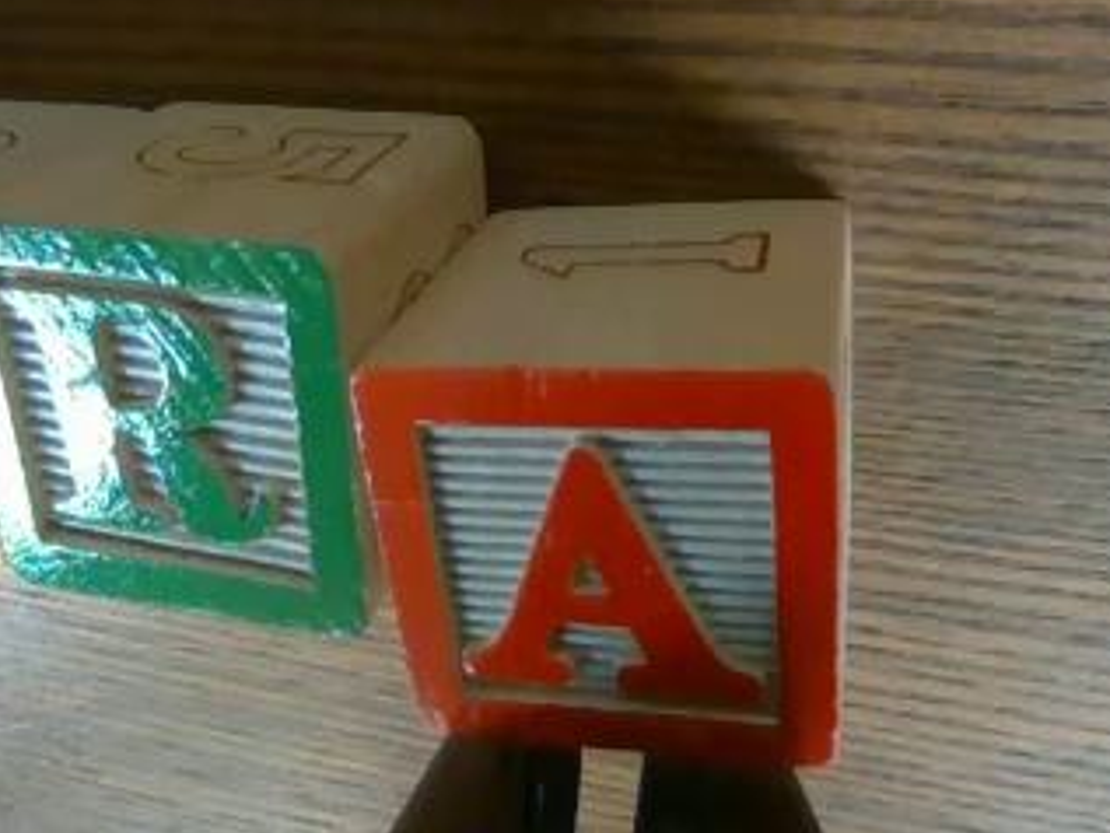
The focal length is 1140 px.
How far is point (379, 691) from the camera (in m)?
0.127
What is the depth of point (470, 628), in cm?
7.6
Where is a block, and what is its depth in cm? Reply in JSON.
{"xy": [604, 383], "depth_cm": 6.7}
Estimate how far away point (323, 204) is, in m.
0.077
